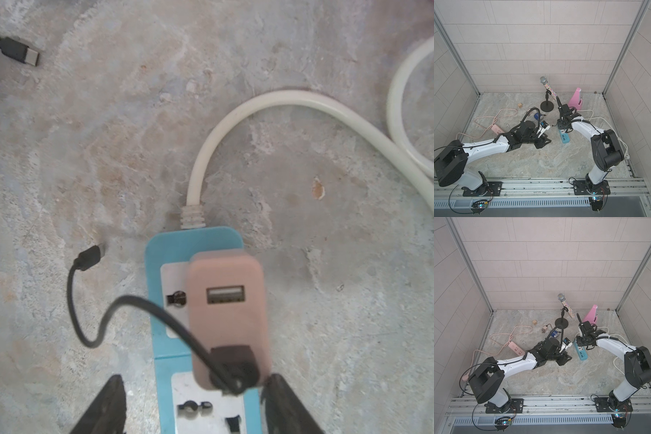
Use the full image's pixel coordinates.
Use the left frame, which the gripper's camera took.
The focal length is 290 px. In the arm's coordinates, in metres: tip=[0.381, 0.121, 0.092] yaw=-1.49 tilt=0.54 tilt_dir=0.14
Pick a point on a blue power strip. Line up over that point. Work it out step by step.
Blue power strip: pixel (205, 421)
Spot straight below the gripper: (199, 323)
Offset right in the image ≈ 0.004 m
Offset up in the image ≈ -0.037 m
Image right, in the arm's axes = (cos(yaw), sin(yaw)) = (cos(-1.49), sin(-1.49)) = (0.081, -0.997)
Image up, in the arm's axes = (-sin(yaw), cos(yaw)) = (0.997, 0.081)
Move = offset right · image right + offset up · image up = 0.004 · (0.081, -0.997) + (-0.037) · (0.997, 0.081) = (-0.037, -0.007) m
Target = tip + move = (0.381, 0.121) + (-0.037, -0.007) = (0.344, 0.114) m
Length of the move = √((-0.037)² + (-0.007)²) = 0.038 m
Lined up to begin with (within 0.02 m)? 0.038 ≥ 0.02, so no
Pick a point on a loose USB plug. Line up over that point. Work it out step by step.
Loose USB plug: pixel (20, 52)
Spot straight below the gripper: (199, 323)
Offset right in the image ≈ -0.107 m
Offset up in the image ≈ 0.150 m
Image right, in the arm's axes = (cos(yaw), sin(yaw)) = (cos(-1.49), sin(-1.49)) = (0.081, -0.997)
Image up, in the arm's axes = (-sin(yaw), cos(yaw)) = (0.997, 0.081)
Move = offset right · image right + offset up · image up = -0.107 · (0.081, -0.997) + 0.150 · (0.997, 0.081) = (0.141, 0.119) m
Target = tip + move = (0.381, 0.121) + (0.141, 0.119) = (0.522, 0.240) m
Length of the move = √(0.141² + 0.119²) = 0.185 m
Lined up to begin with (within 0.02 m)? 0.185 ≥ 0.02, so no
